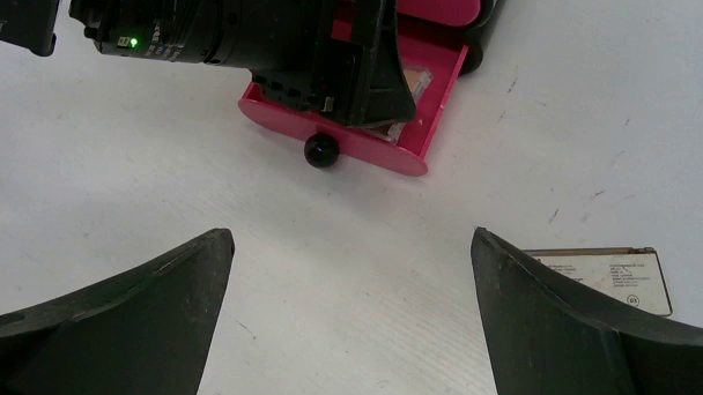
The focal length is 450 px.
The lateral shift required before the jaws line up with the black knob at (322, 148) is 35 mm to the left.
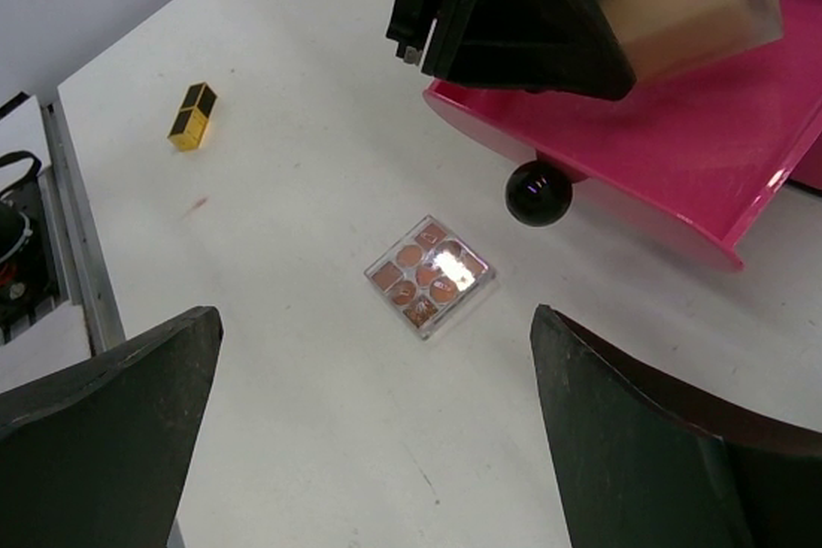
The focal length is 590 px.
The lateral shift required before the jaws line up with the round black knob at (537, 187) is 68 mm to the right.
